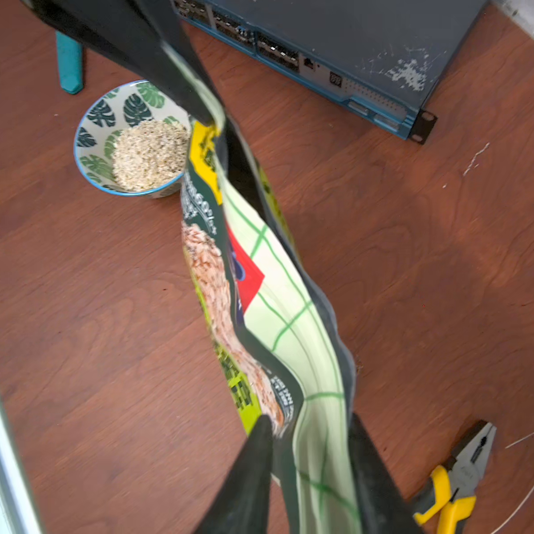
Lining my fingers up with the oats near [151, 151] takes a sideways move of 17.0 centimetres to the left.
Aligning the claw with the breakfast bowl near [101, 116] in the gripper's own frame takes 21.8 centimetres to the left and 7.6 centimetres up.
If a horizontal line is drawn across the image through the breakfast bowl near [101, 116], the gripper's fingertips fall below it.
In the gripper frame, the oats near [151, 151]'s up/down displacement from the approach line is 4.4 centimetres up.
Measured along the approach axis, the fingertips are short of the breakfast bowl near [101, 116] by 27.2 centimetres.
